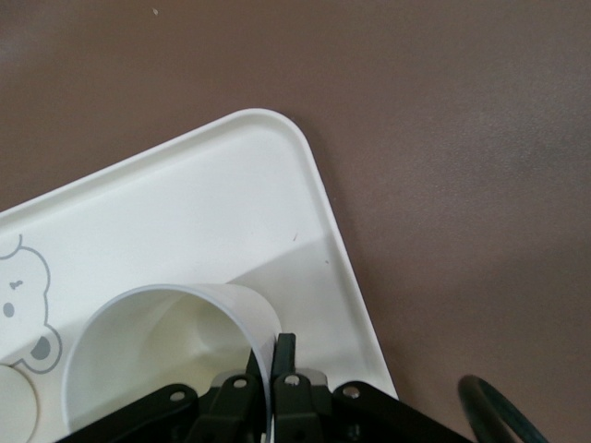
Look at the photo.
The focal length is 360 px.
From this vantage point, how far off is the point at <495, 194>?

About 186 mm.

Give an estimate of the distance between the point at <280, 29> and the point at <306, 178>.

About 92 mm.

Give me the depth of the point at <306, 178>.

About 199 mm.

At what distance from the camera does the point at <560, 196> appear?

About 180 mm.

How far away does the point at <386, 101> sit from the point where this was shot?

About 197 mm.

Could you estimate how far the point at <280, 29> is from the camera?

About 210 mm.

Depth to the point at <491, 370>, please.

About 183 mm.

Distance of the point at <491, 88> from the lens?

About 188 mm.

